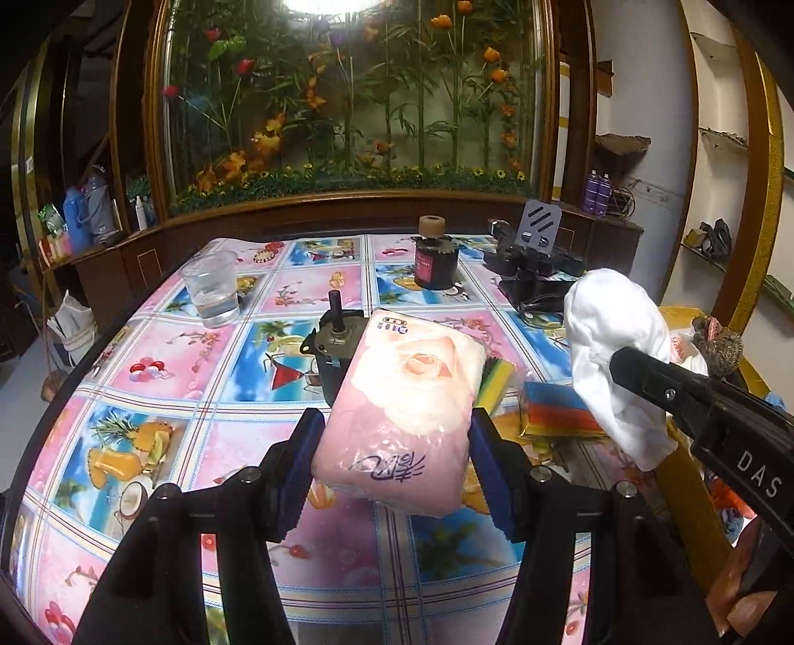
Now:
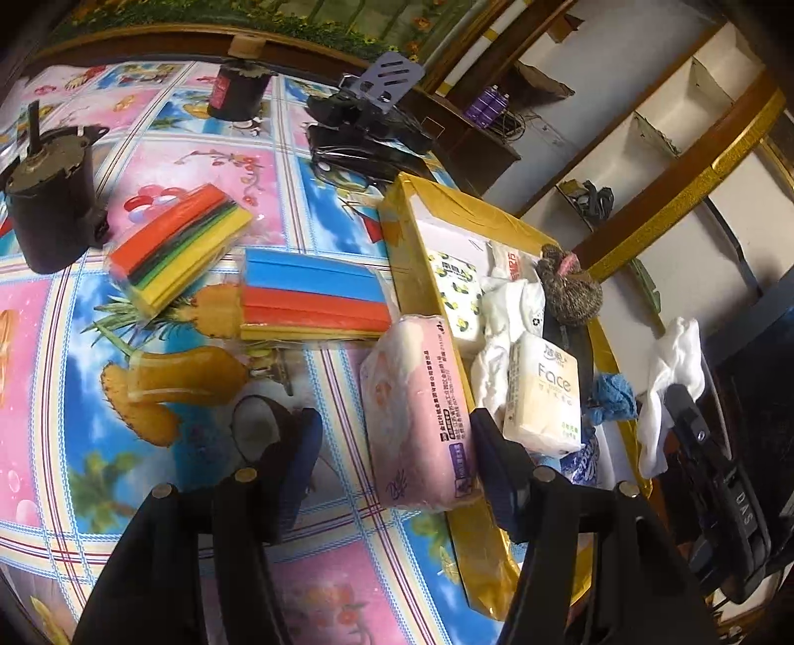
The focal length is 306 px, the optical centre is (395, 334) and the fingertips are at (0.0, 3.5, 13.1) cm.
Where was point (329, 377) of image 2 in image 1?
[588, 460]
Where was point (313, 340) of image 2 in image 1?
[574, 439]
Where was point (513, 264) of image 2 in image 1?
[677, 345]
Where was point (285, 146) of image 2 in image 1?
[492, 304]
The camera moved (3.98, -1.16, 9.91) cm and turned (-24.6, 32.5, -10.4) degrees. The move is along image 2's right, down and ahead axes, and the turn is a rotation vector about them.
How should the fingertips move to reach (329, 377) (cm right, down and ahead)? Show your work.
Same point in image 1: (588, 460)
Lens distortion: too large to triangulate
Depth ≈ 15.3 cm
Right of the camera = (x − centre x) × depth ÷ focal length = (329 − 395) × 15.3 ÷ 306 = -3.3 cm
Down from the camera = (y − centre y) × depth ÷ focal length = (377 − 334) × 15.3 ÷ 306 = 2.1 cm
Offset = (right, down, depth) − fingertips = (-3.3, 2.1, 15.3) − (0.0, 3.5, 13.1) = (-3.3, -1.4, 2.2) cm
Between the fingers? no
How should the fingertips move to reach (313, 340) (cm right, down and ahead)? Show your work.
Same point in image 1: (574, 439)
Lens distortion: too large to triangulate
Depth ≈ 15.8 cm
Right of the camera = (x − centre x) × depth ÷ focal length = (313 − 395) × 15.8 ÷ 306 = -4.2 cm
Down from the camera = (y − centre y) × depth ÷ focal length = (340 − 334) × 15.8 ÷ 306 = 0.3 cm
Offset = (right, down, depth) − fingertips = (-4.2, 0.3, 15.8) − (0.0, 3.5, 13.1) = (-4.2, -3.2, 2.7) cm
Between the fingers? no
